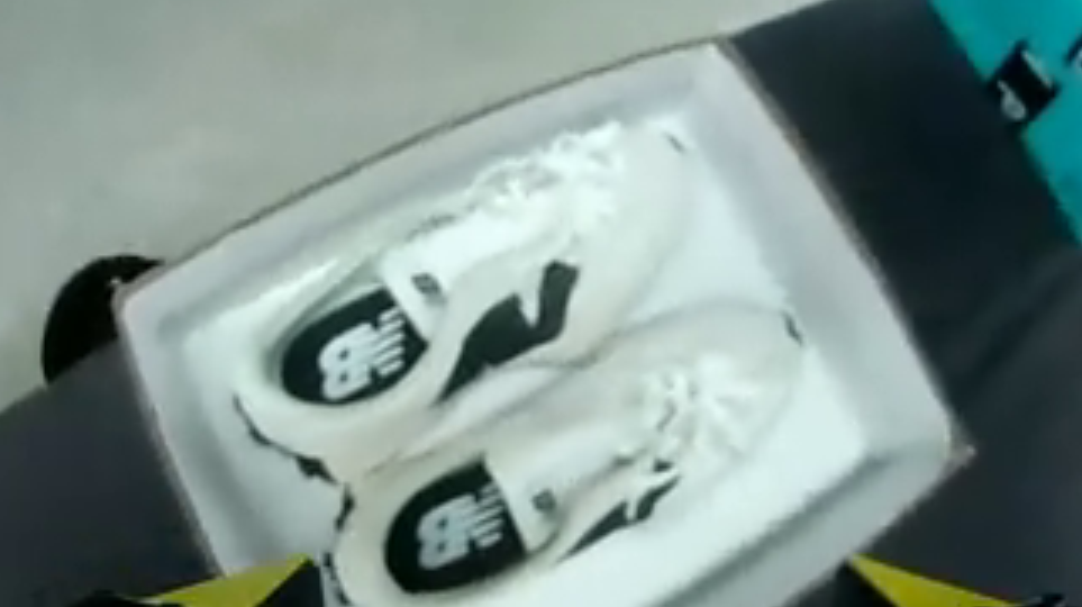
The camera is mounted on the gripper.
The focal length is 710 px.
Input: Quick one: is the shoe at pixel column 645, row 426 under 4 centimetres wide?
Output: nope
